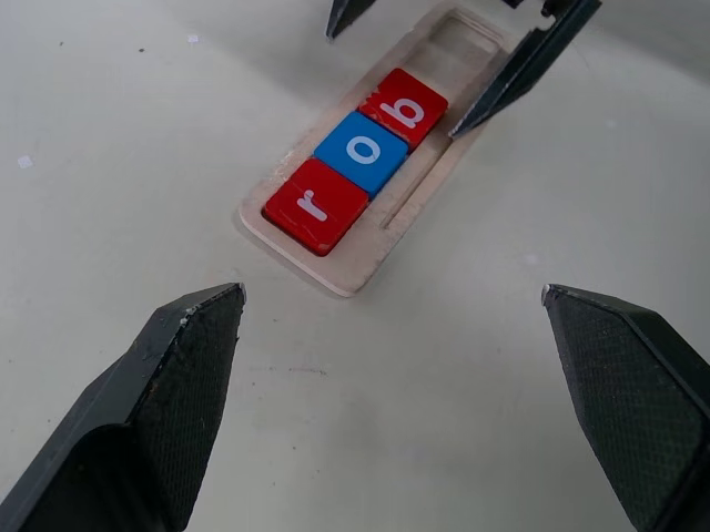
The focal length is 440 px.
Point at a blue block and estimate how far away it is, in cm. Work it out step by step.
Pixel: (361, 150)
Endpoints: (334, 130), (392, 173)
Span in the image = sqrt((392 - 334)^2 + (173 - 130)^2) = 72 px
Physical span ≈ 3.2 cm
Distance from the camera = focal length * physical span / span in the image = 440 * 3.2 / 72 = 19.6 cm
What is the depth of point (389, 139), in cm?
19.1
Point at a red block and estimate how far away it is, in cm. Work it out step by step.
Pixel: (403, 104)
Endpoints: (378, 86), (431, 128)
Span in the image = sqrt((431 - 378)^2 + (128 - 86)^2) = 68 px
Physical span ≈ 3.2 cm
Distance from the camera = focal length * physical span / span in the image = 440 * 3.2 / 68 = 20.7 cm
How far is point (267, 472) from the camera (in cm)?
14.6
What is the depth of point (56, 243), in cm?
16.5
